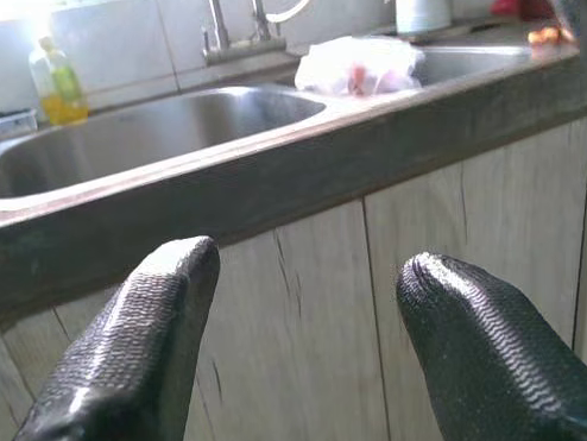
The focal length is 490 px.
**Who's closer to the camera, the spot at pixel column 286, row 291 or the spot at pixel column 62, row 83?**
spot at pixel column 286, row 291

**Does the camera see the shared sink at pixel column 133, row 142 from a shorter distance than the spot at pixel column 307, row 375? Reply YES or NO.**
NO

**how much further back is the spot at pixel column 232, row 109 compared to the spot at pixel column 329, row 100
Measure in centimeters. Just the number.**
24.5

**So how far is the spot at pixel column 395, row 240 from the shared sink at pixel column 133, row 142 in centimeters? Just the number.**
54.0

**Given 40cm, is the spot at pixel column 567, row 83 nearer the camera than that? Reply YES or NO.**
NO

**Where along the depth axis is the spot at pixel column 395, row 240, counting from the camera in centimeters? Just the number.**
59.1

